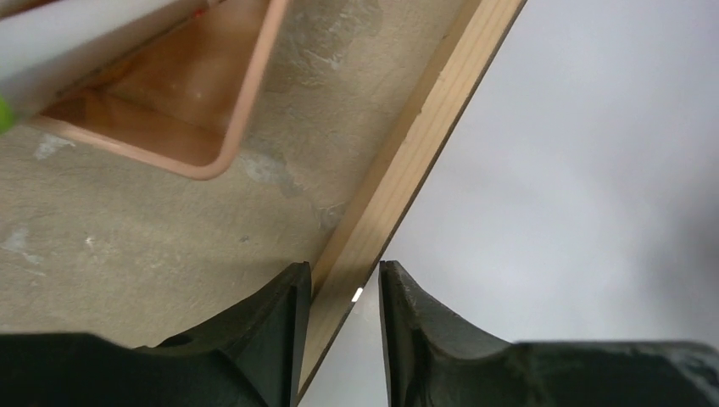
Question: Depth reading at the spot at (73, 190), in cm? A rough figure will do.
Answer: approximately 13 centimetres

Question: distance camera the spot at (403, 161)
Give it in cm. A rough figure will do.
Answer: approximately 13 centimetres

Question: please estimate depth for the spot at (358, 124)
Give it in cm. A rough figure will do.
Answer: approximately 15 centimetres

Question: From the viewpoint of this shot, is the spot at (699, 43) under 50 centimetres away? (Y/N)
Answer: Y

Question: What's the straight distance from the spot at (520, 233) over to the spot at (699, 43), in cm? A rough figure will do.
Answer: approximately 14 centimetres

